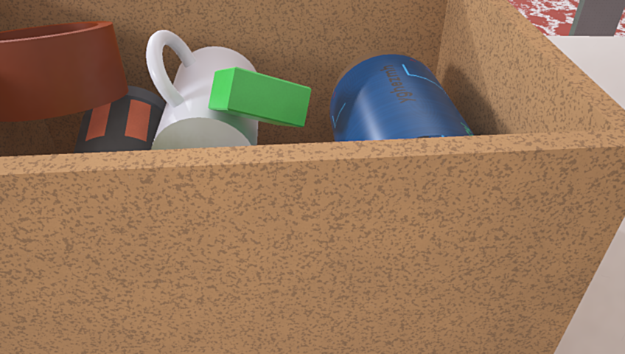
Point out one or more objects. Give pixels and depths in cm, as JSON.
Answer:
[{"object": "block", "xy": [259, 97], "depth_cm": 29.1}]

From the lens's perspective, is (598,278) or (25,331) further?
(598,278)

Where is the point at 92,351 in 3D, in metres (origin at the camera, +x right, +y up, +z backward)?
(-0.114, -0.090, -0.255)

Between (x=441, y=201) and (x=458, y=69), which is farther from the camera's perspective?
(x=458, y=69)

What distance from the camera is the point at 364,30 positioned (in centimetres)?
41.6

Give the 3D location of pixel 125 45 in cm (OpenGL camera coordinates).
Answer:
(-15.6, 10.9, -41.1)

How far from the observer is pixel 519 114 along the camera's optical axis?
0.29 meters

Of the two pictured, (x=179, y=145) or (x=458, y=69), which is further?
(x=458, y=69)

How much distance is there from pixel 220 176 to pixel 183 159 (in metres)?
0.01

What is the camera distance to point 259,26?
40.8cm

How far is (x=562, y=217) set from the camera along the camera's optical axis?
0.21m

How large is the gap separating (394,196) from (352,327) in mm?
89

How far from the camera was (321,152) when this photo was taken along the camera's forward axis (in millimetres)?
192

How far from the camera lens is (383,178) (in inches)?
7.69

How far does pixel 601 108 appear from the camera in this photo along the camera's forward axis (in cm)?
21.5

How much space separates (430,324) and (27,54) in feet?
0.91

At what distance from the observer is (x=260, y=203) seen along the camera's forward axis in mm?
199

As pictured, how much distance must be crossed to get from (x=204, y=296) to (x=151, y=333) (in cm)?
4.1
